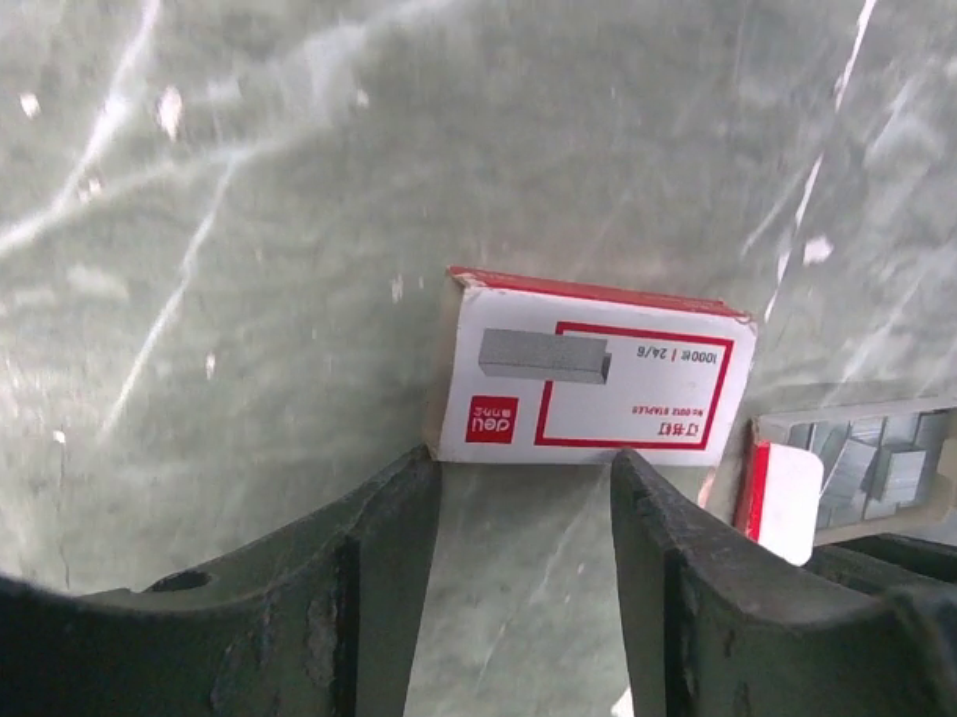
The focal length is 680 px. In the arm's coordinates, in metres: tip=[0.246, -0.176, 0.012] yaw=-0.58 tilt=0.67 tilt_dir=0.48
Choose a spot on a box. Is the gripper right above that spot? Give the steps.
Box: pixel (589, 369)
Where the gripper would land: (519, 460)
Gap right in the picture ≈ 0.012 m
Gap up in the picture ≈ 0.021 m
Picture right, in the arm's axes = (cos(yaw), sin(yaw)) = (cos(-0.58), sin(-0.58)) = (0.836, -0.548)
Picture up, in the arm's axes = (-sin(yaw), cos(yaw)) = (0.548, 0.836)
Move = gap right * picture right + gap up * picture up = 0.012 * (0.836, -0.548) + 0.021 * (0.548, 0.836) = (0.022, 0.011) m
New position = tip + move = (0.246, -0.176) + (0.022, 0.011) = (0.268, -0.165) m
Length of the move = sqrt(0.022^2 + 0.011^2) = 0.025 m
Lined up (within 0.02 m)? 0.025 >= 0.02, so no
